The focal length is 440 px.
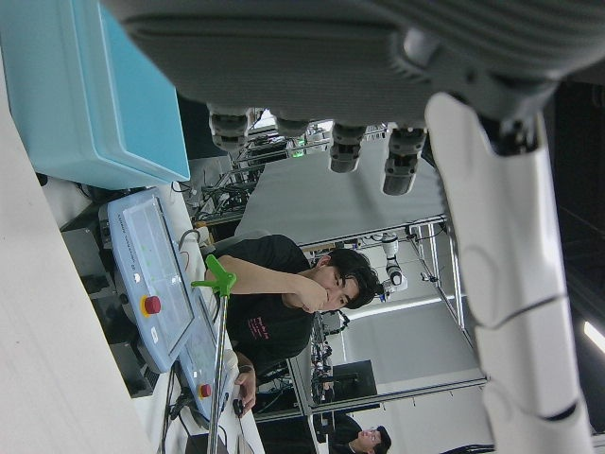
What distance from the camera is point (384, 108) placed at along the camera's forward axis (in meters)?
0.096

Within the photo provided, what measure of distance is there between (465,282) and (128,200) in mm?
690

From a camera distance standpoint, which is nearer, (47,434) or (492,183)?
(492,183)

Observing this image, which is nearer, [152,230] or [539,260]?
[539,260]

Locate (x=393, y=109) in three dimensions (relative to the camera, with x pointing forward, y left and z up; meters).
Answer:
(0.096, -0.020, 0.025)

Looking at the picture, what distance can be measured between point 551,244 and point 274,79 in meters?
0.073

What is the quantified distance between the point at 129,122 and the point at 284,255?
0.863 metres

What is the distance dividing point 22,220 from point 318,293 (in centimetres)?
98.4

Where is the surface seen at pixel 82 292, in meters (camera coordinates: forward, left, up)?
(0.573, 0.290, -0.088)

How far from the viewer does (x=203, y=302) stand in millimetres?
1124

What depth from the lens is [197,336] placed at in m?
1.022

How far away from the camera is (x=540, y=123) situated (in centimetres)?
8.5

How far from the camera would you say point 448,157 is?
0.096 meters

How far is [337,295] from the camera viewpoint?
147.6 centimetres

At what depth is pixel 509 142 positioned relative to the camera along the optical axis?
0.283 feet

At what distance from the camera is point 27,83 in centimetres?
52.2

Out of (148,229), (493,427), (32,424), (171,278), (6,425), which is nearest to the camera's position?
(493,427)

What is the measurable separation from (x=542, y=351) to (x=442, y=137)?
6.8cm

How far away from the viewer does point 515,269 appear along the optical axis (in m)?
0.102

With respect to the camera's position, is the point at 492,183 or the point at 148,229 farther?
the point at 148,229

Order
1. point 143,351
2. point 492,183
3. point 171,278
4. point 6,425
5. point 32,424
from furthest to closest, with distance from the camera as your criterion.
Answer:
point 171,278
point 143,351
point 32,424
point 6,425
point 492,183

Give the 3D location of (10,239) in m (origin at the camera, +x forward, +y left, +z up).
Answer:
(0.468, 0.315, -0.015)

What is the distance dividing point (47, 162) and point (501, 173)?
1.847ft
